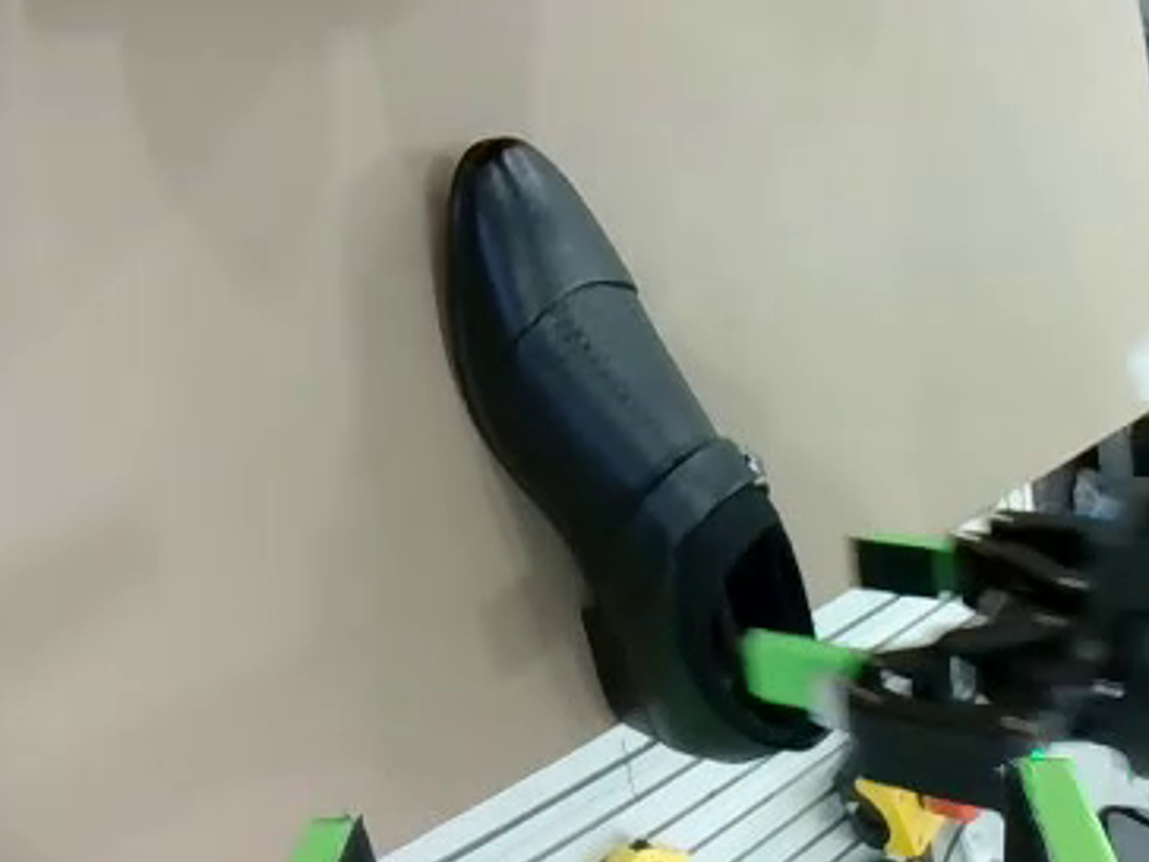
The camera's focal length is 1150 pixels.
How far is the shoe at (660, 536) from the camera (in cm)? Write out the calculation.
Physical span ≈ 26.1 cm
Edges: (473, 147), (764, 753)
Apparent span = sqrt((764 - 473)^2 + (753 - 147)^2) = 672 px
Depth = focal length * physical span / apparent span = 1150 * 26.1 / 672 = 44.7 cm
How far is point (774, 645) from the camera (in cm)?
42.6
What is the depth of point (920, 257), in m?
0.663
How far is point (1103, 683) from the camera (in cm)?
32.3
